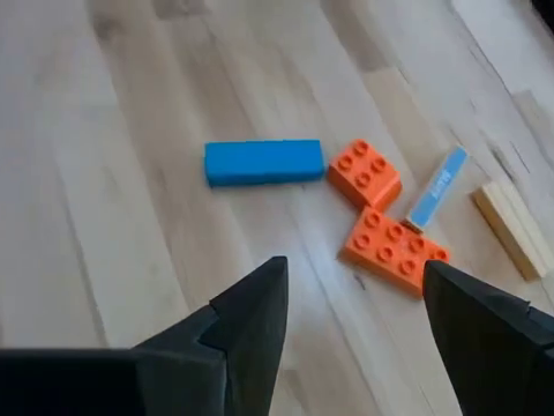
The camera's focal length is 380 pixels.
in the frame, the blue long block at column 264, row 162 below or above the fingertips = above
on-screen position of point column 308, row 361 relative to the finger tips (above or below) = below
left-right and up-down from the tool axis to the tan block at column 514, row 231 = 12.3 cm to the right, 5.0 cm down
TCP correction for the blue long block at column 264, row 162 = 4.8 cm to the left, 0.1 cm up
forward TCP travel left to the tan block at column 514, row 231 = 14.6 cm
